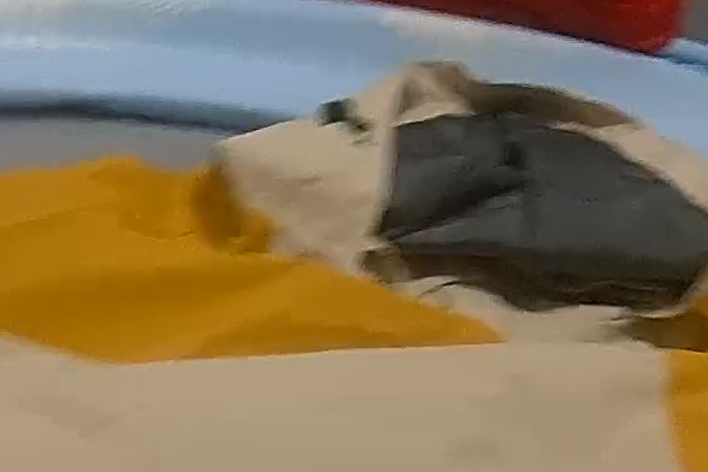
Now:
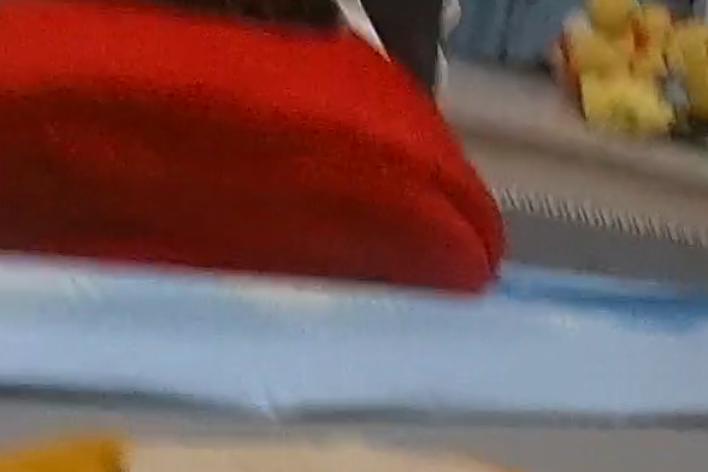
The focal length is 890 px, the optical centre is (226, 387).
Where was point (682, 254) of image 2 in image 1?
out of view
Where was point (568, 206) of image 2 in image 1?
out of view
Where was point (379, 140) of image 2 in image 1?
out of view
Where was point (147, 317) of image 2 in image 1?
[265, 36]
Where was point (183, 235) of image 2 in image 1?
out of view
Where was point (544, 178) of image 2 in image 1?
out of view
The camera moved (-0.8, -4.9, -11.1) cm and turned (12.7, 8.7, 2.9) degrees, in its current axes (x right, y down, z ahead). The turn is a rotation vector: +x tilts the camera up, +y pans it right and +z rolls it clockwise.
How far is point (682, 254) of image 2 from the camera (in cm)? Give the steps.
Same point in image 1: out of view, so can't triangulate
Depth by eye ≈ 121.2 cm
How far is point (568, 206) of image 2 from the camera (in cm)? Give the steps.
Same point in image 1: out of view, so can't triangulate
Depth by eye ≈ 130.0 cm
